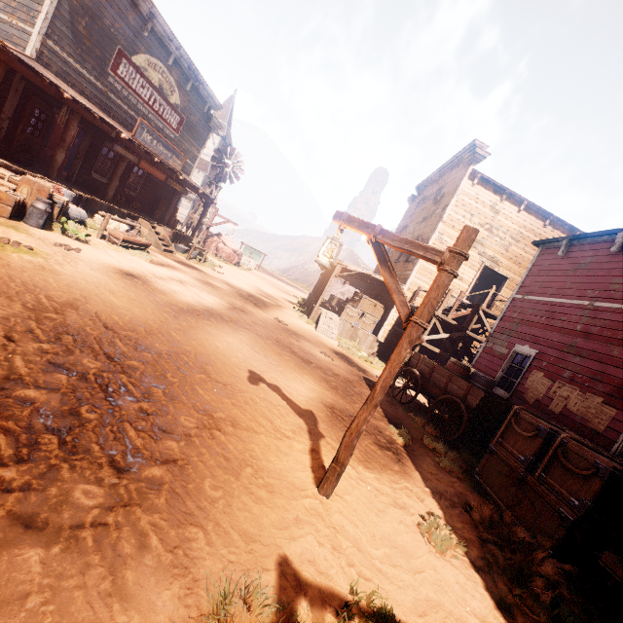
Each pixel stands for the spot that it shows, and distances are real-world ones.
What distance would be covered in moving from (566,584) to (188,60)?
21.4m

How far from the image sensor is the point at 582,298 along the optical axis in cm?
867

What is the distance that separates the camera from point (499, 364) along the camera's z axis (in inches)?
410

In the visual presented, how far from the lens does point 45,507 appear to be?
6.77 ft

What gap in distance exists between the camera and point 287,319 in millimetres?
14219

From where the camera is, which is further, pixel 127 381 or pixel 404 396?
pixel 404 396

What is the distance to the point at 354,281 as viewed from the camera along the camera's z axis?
29656 mm

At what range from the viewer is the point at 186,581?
6.70ft

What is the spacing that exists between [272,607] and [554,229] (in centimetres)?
2102

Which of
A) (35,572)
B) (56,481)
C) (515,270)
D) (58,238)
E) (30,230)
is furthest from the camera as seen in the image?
(515,270)

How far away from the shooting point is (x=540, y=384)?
28.1 ft

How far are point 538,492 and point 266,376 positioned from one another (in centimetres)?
505

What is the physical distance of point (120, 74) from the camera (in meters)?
12.9

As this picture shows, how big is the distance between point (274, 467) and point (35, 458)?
87.0 inches

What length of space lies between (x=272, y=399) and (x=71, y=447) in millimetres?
3112

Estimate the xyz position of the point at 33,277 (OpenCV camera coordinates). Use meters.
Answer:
(-4.70, -0.57, 5.27)

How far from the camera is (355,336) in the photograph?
56.8 ft

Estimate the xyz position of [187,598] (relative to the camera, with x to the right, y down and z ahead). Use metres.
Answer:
(-0.78, 1.81, 1.96)

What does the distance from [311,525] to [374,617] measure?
2.99ft

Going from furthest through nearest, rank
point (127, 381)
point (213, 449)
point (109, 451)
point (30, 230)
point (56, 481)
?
point (30, 230) > point (127, 381) > point (213, 449) > point (109, 451) > point (56, 481)

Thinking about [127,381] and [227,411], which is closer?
[127,381]

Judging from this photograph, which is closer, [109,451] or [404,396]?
[109,451]

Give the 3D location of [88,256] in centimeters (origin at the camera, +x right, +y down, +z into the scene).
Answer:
(-575, -142, 802)
